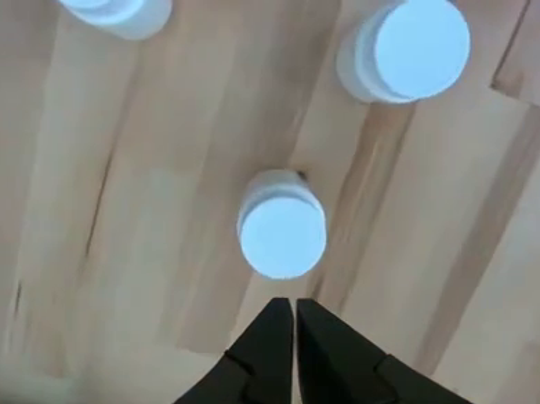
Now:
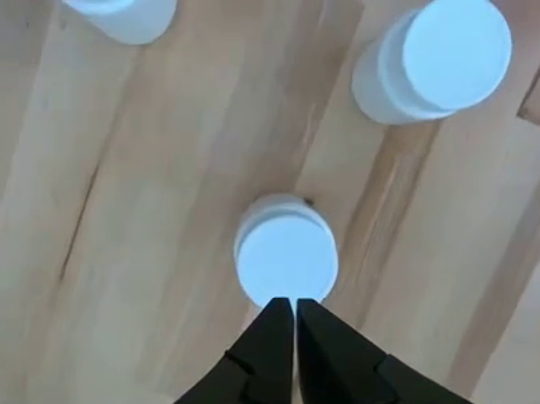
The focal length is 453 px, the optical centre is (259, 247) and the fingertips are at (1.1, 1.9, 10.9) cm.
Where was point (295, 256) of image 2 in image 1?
[289, 233]
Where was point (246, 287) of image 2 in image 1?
[249, 258]
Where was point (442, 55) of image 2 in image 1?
[408, 52]
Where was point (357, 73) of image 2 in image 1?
[339, 58]
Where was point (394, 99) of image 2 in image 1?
[369, 87]
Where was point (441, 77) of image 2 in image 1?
[408, 71]
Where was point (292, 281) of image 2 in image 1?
[288, 252]
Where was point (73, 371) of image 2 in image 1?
[104, 331]
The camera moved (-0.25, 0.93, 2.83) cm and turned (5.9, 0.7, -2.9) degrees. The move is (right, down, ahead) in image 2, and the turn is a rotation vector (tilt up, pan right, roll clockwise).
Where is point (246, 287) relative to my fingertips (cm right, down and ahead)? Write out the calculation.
Match in image 1: (249, 258)
Lens distortion: small
Corrected for the turn = (249, 258) rotated by (-5.9, -0.7, 2.9) degrees = (242, 304)
Disparity in y = 304 - 287 = 17 px
Pixels from centre = 304 - 247 = 57 px
Depth = (focal length * move down - pixels from centre * move ahead) / disparity = (453 * 0.93 - 57 * 2.83) / 17 = (421.29 - 161.31) / 17 = 259.98 / 17 = 15.3 cm
Right of the camera = (x - centre x) * depth / focal length = (246 - 259) * 15.3 / 453 = -0.4 cm
Down from the camera = (y - centre y) * depth / focal length = (287 - 247) * 15.3 / 453 = 1.4 cm
From the fingertips = (right, down, depth) - fingertips = (-0.4, 1.4, 15.3) - (1.1, 1.9, 10.9) = (-1.5, -0.5, 4.4) cm
Between the fingers? no
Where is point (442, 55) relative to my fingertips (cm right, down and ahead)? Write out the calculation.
Match in image 1: (408, 52)
Lens distortion: small
Corrected for the turn = (408, 52) rotated by (-5.9, -0.7, 2.9) degrees = (405, 113)
Disparity in y = 113 - 55 = 58 px
Pixels from centre = 113 - 247 = -134 px
Depth = (focal length * move down - pixels from centre * move ahead) / disparity = (453 * 0.93 - (-134) * 2.83) / 58 = (421.29 - (-379.22)) / 58 = 800.51 / 58 = 13.8 cm
Right of the camera = (x - centre x) * depth / focal length = (442 - 259) * 13.8 / 453 = 5.6 cm
Down from the camera = (y - centre y) * depth / focal length = (55 - 247) * 13.8 / 453 = -5.8 cm
From the fingertips = (right, down, depth) - fingertips = (5.6, -5.8, 13.8) - (1.1, 1.9, 10.9) = (4.5, -7.7, 2.9) cm
Between the fingers? no
